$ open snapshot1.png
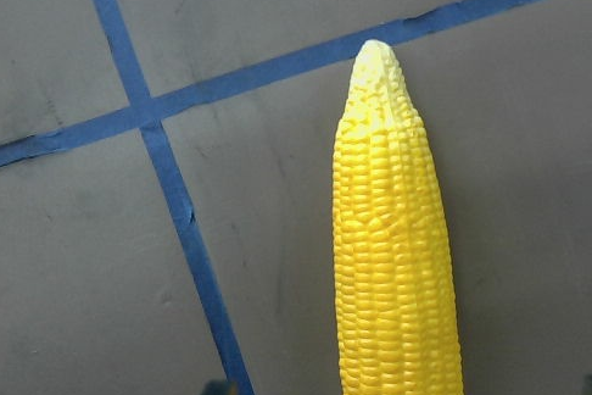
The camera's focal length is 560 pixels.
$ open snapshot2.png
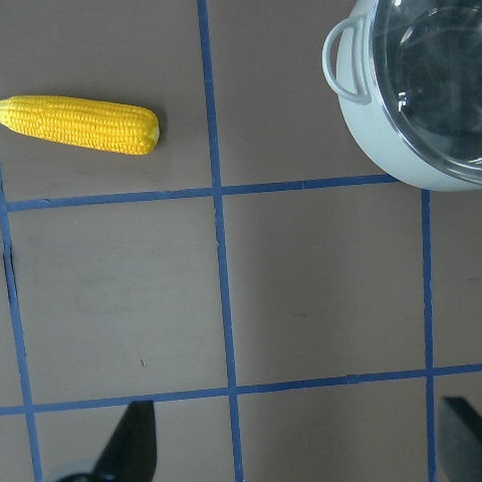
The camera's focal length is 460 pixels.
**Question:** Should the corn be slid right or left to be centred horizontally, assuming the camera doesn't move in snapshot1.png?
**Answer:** Left.

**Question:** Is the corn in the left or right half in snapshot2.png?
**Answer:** Left.

